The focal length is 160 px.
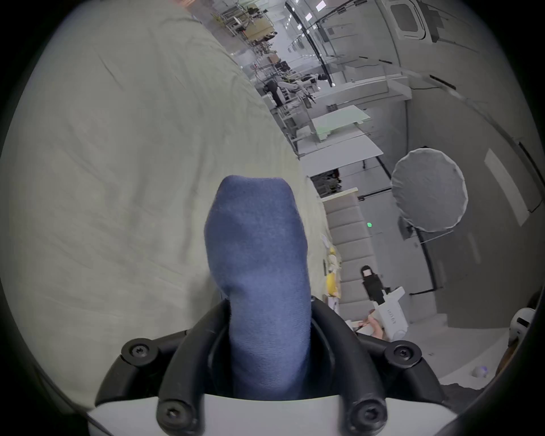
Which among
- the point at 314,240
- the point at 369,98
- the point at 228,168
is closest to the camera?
the point at 228,168

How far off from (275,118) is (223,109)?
3504mm

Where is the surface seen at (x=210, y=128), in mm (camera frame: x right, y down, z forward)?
(-136, -197, 301)

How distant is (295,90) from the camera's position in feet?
9.985

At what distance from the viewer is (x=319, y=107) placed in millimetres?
4707

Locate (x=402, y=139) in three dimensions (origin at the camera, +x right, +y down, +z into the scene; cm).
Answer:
(671.2, -407.5, 589.1)

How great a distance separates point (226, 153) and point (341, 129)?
14.232ft

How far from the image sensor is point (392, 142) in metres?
6.432

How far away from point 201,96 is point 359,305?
138.8 centimetres

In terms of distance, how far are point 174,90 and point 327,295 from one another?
3.530 feet

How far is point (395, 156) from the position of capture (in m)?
6.881

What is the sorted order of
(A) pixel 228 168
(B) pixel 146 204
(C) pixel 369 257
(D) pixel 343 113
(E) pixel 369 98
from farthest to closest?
(E) pixel 369 98
(D) pixel 343 113
(C) pixel 369 257
(A) pixel 228 168
(B) pixel 146 204

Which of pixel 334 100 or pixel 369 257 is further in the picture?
pixel 334 100

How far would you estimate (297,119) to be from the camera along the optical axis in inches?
194.24

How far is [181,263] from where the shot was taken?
0.183 meters

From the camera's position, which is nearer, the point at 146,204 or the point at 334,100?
the point at 146,204

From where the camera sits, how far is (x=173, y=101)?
0.212 meters

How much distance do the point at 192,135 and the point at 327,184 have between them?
403.2 cm

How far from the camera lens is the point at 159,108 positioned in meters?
0.182

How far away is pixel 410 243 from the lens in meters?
5.385

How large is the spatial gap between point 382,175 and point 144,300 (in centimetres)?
1019.4

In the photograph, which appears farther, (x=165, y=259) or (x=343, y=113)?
(x=343, y=113)

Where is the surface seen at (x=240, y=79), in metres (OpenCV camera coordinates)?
(-0.153, -0.660, 0.566)
